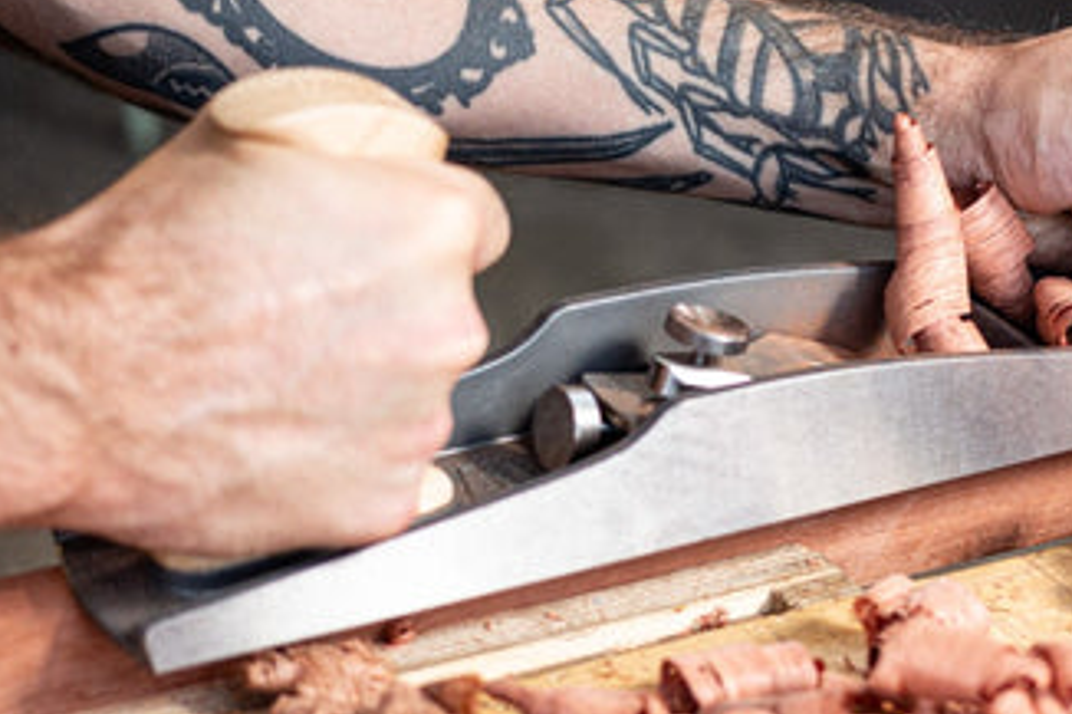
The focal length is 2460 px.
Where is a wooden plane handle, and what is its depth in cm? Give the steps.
Pixel: (327, 133)
Endpoints: (320, 67), (419, 514)
Apparent size = sqrt((419 - 320)^2 + (514 - 67)^2) = 458 px
Real size ≈ 11.7 cm
Depth = focal length * real size / apparent size = 2460 * 11.7 / 458 = 62.8 cm
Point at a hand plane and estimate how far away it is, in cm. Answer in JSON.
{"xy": [682, 452], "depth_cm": 69.4}
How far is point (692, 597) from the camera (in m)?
0.703
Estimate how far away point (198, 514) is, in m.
0.633
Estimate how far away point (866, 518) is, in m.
0.742
